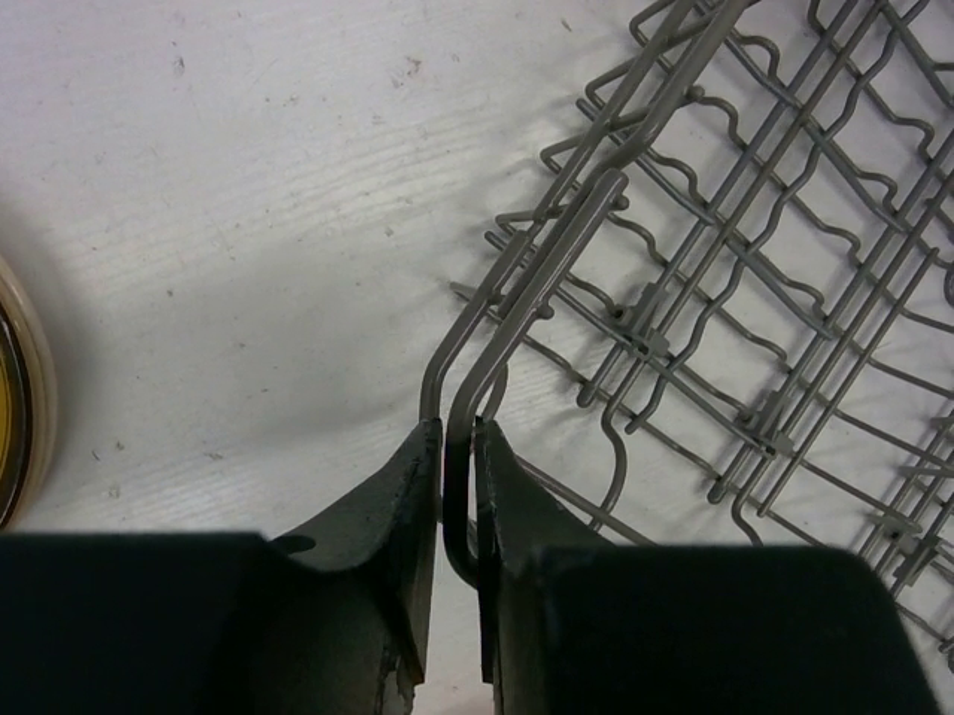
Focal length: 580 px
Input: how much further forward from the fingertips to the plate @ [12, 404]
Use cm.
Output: 2.1 cm.
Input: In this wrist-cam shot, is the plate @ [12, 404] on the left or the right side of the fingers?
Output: Left.
